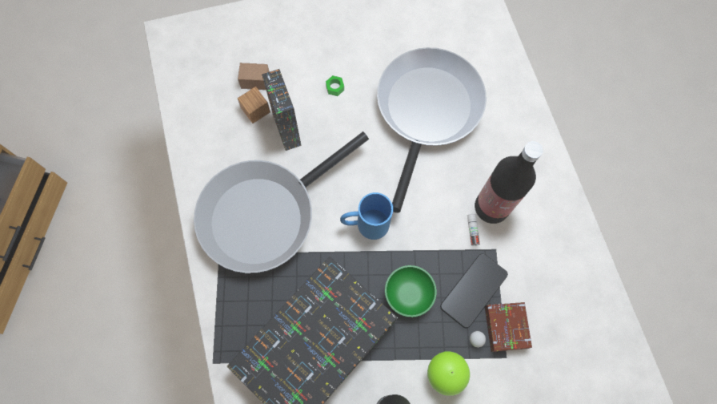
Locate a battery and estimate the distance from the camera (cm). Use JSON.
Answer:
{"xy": [473, 229], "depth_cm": 121.5}

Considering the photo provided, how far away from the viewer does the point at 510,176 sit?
103.9 centimetres

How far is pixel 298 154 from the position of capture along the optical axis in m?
1.28

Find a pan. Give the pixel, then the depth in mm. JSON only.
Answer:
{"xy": [429, 103], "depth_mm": 1323}

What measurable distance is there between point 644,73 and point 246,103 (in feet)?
5.93

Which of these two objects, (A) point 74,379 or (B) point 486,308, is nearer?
(B) point 486,308

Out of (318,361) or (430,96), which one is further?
(430,96)

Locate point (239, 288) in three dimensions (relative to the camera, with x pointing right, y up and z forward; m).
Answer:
(-0.241, -0.176, 1.187)

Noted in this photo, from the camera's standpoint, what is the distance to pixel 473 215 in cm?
122.5

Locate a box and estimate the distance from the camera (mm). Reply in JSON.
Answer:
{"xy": [508, 326], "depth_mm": 1139}

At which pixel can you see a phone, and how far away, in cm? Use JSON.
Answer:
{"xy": [474, 290], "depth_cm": 118.4}

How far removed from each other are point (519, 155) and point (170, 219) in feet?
4.96

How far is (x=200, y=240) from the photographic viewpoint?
1175 mm

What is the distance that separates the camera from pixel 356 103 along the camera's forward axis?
1325 millimetres

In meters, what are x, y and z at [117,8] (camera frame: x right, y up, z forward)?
(-1.004, 0.804, 2.440)

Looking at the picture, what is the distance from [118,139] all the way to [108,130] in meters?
0.06

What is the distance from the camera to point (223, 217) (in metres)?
1.23

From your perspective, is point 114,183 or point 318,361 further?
point 114,183

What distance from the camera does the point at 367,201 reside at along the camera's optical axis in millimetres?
1179

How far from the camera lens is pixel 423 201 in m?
1.25

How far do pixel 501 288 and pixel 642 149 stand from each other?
139.0 centimetres
